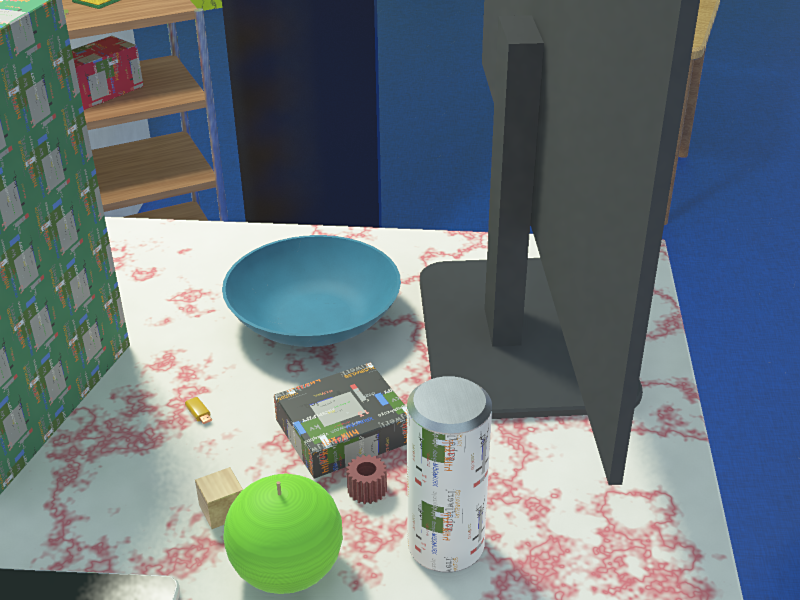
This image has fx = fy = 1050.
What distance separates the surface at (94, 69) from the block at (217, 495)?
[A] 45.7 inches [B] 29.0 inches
A
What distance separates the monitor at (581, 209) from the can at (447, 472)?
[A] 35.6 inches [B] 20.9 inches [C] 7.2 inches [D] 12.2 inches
C
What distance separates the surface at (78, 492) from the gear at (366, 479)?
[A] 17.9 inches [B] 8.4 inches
B
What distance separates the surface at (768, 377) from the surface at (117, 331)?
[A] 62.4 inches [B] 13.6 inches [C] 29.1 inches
A
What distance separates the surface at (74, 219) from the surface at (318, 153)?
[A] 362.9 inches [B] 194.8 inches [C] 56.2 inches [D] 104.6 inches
C
